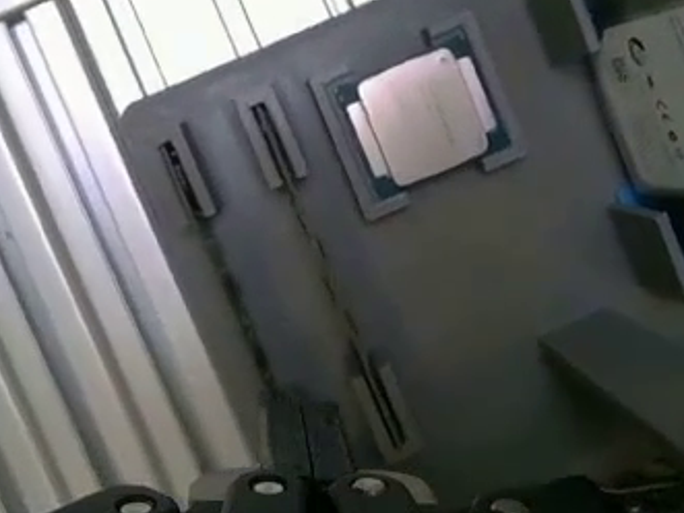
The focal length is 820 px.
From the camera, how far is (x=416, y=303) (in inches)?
12.74

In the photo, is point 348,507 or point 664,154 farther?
point 664,154

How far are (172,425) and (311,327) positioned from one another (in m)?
0.07

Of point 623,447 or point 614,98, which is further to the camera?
point 623,447

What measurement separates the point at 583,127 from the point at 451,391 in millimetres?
114

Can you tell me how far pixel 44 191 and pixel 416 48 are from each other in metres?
0.15

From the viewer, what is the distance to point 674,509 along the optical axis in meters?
0.28

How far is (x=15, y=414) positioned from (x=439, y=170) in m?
0.19

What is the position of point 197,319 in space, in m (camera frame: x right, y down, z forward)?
(-0.058, 0.025, 0.323)

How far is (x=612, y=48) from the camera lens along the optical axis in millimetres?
286

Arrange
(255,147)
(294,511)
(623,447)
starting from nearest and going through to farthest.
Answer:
(294,511) < (255,147) < (623,447)

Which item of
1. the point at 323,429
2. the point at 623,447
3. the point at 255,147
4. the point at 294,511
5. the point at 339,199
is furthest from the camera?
the point at 623,447

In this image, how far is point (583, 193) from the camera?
1.065 ft

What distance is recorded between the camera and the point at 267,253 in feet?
1.03

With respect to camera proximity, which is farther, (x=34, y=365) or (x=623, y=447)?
(x=623, y=447)

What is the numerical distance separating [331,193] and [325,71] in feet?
0.15

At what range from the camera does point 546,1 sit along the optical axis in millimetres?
293

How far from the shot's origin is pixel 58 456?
325 millimetres

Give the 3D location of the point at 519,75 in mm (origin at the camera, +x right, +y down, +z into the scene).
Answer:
(67, -69, 315)

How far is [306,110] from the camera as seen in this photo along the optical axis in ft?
1.01

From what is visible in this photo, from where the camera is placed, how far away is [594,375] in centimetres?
28.0

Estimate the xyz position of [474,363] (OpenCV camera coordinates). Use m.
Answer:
(0.050, 0.041, 0.330)

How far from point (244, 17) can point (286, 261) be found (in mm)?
97
